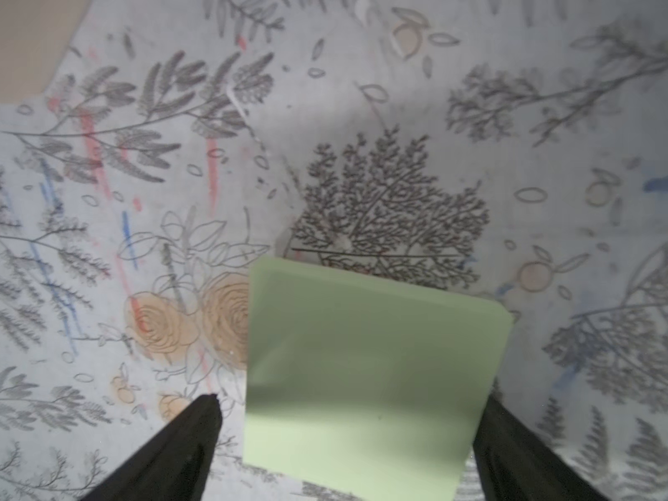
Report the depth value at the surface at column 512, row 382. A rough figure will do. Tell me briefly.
0.09 m.
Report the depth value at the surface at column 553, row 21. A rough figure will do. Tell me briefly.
0.07 m.
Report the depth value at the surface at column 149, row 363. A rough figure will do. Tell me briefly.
0.12 m.
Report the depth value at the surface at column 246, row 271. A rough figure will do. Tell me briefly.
0.10 m.
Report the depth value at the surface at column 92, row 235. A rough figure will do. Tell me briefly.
0.11 m.
